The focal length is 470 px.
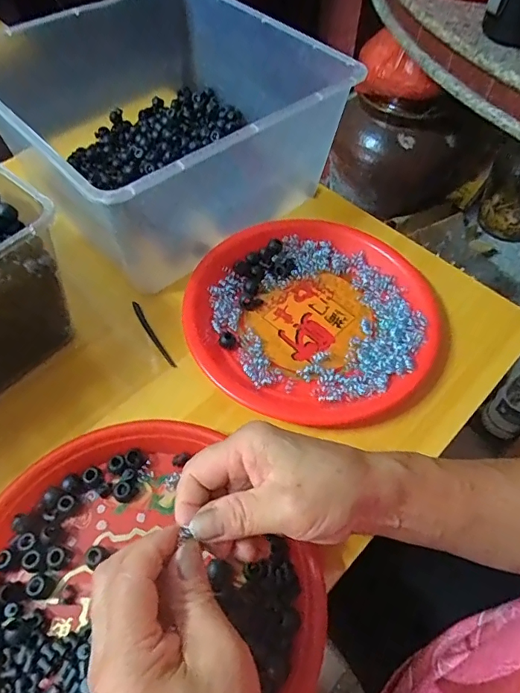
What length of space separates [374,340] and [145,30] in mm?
478

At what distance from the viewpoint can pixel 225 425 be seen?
16.22 inches

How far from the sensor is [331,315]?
45.9cm

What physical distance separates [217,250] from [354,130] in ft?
2.259

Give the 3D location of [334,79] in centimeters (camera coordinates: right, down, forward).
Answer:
(7.6, -27.0, 48.0)

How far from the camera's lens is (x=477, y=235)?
1.194 metres

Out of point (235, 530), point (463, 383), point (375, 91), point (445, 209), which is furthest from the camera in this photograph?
point (445, 209)

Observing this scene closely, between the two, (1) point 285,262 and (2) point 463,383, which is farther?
(1) point 285,262

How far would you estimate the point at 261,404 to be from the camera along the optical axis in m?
0.391

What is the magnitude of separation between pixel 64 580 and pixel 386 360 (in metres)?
0.302

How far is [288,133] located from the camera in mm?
503

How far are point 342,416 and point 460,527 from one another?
12.6 cm

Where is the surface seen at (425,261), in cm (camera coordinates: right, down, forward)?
(17.6, -9.1, 50.5)

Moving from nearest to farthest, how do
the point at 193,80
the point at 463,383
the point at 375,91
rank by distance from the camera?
the point at 463,383 < the point at 193,80 < the point at 375,91

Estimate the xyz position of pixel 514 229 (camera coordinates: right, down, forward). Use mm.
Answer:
(647, -296, 1205)

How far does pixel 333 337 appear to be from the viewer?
446 millimetres

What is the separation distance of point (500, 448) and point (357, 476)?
777mm

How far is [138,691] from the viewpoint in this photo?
0.189 meters

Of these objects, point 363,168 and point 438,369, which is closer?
point 438,369

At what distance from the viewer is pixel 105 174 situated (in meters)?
0.558

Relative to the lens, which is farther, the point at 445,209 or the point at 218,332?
the point at 445,209

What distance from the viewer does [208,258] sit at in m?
0.473
